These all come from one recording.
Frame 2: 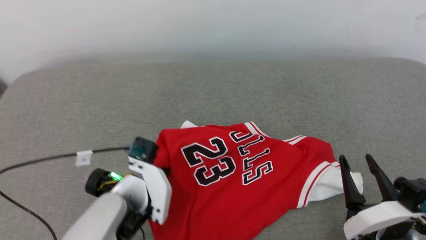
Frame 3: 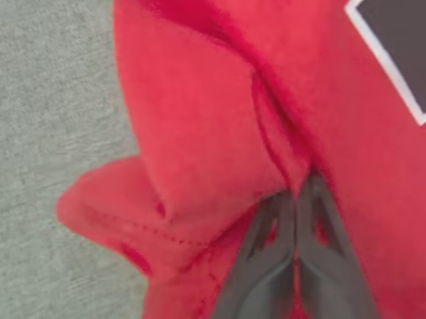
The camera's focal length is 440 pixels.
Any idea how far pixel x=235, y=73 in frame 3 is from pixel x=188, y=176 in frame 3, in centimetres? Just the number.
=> 2.6
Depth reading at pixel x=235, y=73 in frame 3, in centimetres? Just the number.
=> 10.1
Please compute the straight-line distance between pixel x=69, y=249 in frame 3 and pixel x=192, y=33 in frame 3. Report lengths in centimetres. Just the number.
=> 8.9
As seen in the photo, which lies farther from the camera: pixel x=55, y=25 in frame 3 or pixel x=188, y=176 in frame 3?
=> pixel x=55, y=25 in frame 3
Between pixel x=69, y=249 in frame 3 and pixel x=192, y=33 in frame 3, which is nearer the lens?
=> pixel x=192, y=33 in frame 3
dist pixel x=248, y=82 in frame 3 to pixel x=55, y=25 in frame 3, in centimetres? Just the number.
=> 11.4
